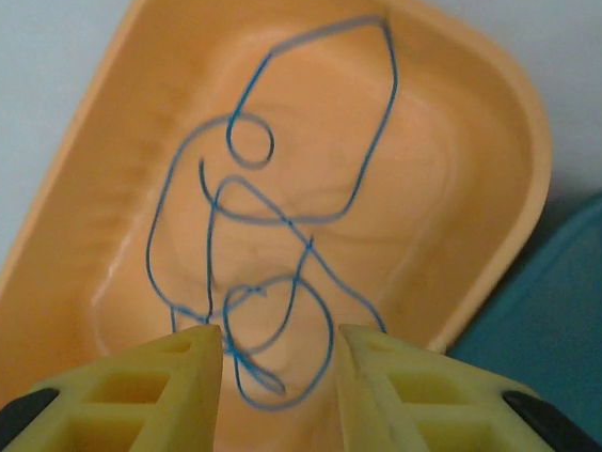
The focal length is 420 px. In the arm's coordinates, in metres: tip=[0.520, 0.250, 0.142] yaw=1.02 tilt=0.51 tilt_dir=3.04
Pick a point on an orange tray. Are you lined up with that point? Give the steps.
Orange tray: at (61, 206)
Where the gripper would land: (333, 261)
Gap right in the image ≈ -0.114 m
Gap up in the image ≈ 0.026 m
Image right, in the arm's axes = (cos(yaw), sin(yaw)) = (cos(1.02), sin(1.02)) = (0.523, 0.852)
Image up, in the arm's axes = (-sin(yaw), cos(yaw)) = (-0.852, 0.523)
Move = gap right × image right + gap up × image up = -0.114 × (0.523, 0.852) + 0.026 × (-0.852, 0.523) = (-0.082, -0.084) m
Target = tip + move = (0.520, 0.250) + (-0.082, -0.084) = (0.438, 0.166) m
Length of the move = √((-0.082)² + (-0.084)²) = 0.117 m
Lined up (within 0.02 m)? 0.117 ≥ 0.02, so no
